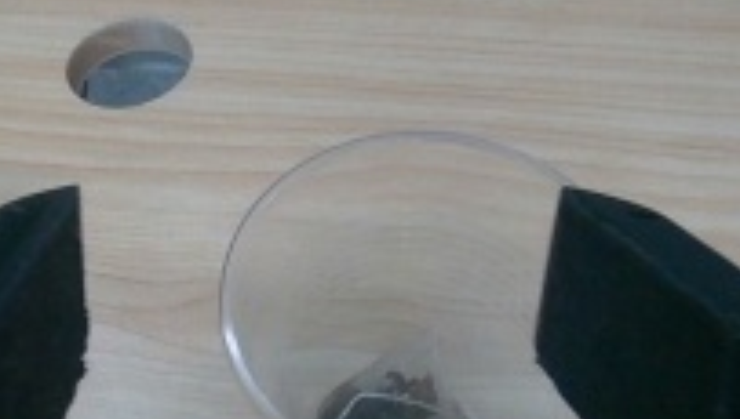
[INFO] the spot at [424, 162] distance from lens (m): 0.159
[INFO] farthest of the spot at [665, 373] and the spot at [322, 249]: spot at [322, 249]
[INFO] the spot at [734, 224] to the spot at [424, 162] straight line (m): 0.144
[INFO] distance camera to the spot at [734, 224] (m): 0.262
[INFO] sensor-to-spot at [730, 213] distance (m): 0.265
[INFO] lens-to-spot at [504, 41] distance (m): 0.309
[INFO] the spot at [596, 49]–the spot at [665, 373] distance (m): 0.242
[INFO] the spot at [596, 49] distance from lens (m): 0.307
